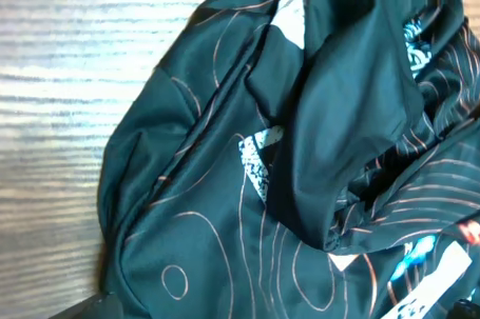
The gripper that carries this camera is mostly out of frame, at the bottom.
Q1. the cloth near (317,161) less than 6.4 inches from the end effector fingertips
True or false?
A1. true

